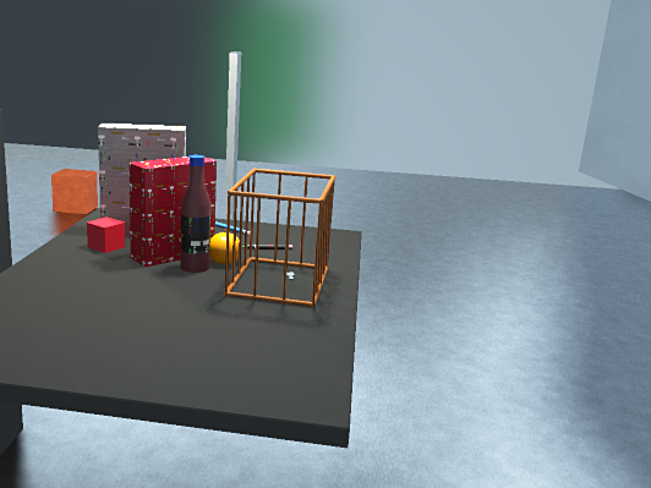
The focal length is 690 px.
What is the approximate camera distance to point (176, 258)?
1.431m

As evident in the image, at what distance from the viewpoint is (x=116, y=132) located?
147.9 centimetres

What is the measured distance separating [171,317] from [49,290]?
25.5 cm

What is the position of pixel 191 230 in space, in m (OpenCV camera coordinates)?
(-0.264, -0.027, 1.348)

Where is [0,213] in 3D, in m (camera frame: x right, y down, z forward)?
(-0.861, -0.081, 1.761)

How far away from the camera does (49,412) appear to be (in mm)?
2106

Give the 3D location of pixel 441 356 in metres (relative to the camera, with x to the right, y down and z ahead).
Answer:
(0.442, 0.434, 2.742)

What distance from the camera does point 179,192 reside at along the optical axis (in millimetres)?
1391

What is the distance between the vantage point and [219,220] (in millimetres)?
1741

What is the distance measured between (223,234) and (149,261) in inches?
6.31

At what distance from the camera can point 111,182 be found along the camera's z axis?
1511 millimetres

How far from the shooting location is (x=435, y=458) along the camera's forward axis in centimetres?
209.3

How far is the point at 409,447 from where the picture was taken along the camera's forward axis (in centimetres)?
213.3

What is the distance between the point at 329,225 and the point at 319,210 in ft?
0.726

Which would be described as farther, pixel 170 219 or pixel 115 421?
pixel 115 421

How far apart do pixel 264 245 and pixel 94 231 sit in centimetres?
37.4

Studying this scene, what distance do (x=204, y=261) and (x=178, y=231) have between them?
94 millimetres

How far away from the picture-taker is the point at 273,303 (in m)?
1.257

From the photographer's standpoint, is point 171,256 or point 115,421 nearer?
point 171,256
